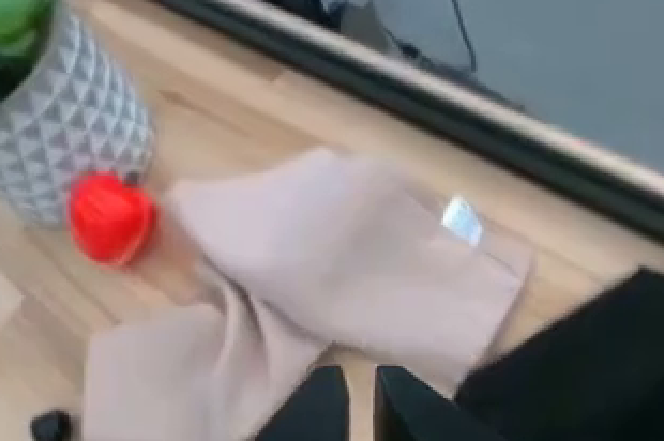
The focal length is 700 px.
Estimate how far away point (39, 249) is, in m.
0.529
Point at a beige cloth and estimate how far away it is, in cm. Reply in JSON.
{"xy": [307, 292], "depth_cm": 39.6}
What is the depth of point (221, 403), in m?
0.394
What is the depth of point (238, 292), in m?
0.416
